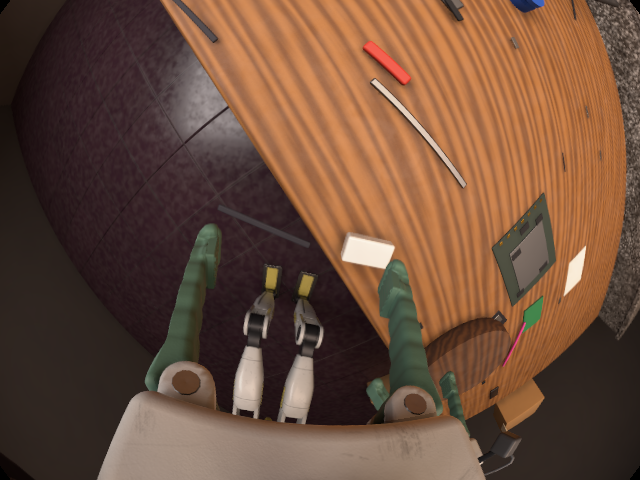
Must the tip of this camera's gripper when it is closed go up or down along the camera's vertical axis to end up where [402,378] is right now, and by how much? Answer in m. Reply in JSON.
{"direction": "down", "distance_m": 0.043}

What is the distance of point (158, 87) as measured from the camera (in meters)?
0.87

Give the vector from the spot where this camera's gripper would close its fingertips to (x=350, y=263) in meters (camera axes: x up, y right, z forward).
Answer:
(-0.029, 0.071, 0.274)

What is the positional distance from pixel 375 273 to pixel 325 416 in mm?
2518

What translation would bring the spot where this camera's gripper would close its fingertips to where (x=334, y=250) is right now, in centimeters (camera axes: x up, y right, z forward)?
(-0.4, 3.9, 26.1)

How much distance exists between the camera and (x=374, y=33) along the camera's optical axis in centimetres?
28.0

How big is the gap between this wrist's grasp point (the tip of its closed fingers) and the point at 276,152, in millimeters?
252

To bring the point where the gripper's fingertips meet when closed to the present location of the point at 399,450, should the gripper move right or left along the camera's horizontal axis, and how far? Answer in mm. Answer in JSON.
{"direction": "right", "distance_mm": 32}

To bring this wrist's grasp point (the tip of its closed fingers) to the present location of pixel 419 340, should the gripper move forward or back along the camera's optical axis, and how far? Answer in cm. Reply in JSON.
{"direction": "back", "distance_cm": 7.3}

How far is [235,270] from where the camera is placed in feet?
4.33

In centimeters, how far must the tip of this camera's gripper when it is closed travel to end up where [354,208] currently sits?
25.1

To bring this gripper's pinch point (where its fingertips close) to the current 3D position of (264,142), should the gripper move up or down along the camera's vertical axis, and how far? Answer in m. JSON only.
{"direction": "up", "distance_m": 0.174}

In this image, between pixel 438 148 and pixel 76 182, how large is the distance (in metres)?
2.09

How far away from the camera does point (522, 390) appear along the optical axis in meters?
0.83

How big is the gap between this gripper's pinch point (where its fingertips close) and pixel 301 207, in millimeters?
239

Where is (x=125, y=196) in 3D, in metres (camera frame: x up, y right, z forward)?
(0.269, -1.205, 1.098)

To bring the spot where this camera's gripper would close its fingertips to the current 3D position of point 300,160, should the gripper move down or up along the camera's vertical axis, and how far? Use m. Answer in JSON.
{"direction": "up", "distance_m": 0.145}

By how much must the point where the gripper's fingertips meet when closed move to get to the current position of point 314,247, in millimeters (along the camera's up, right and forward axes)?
(-25, -17, 1098)

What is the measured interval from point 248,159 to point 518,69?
111.0 centimetres

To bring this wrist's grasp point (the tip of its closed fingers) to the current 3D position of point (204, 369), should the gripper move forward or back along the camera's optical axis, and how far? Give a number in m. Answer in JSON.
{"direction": "back", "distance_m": 0.114}
